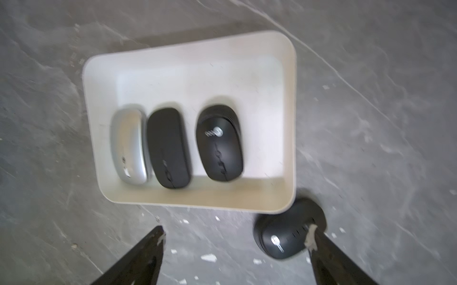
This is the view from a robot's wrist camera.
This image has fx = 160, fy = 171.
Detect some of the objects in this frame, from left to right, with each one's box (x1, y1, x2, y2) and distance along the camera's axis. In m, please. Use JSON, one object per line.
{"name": "white plastic tray", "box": [83, 31, 296, 213], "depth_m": 0.212}
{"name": "silver computer mouse", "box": [110, 108, 152, 185], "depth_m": 0.242}
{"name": "black computer mouse", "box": [146, 108, 191, 189], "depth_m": 0.227}
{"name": "black computer mouse", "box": [196, 105, 243, 181], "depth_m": 0.200}
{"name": "black computer mouse", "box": [253, 198, 327, 259], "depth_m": 0.204}

